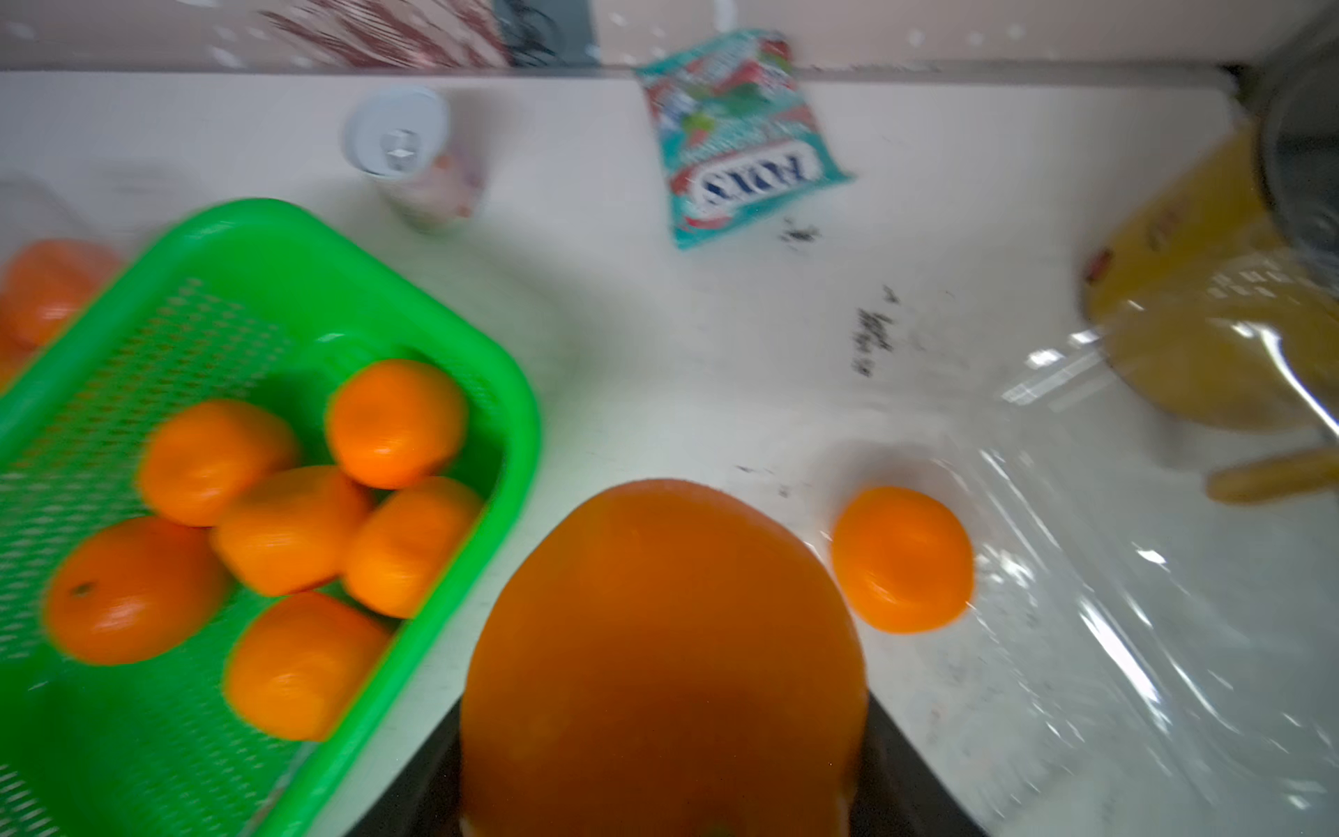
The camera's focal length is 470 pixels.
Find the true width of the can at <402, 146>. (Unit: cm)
Maybe 6.4 cm.
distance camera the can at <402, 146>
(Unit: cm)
Depth: 32.5 cm.
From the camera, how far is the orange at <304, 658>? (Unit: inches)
It's 9.0 in away.
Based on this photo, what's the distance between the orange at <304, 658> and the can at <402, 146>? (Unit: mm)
Just about 300 mm.
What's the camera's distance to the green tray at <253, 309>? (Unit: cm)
About 30.9 cm from the camera.
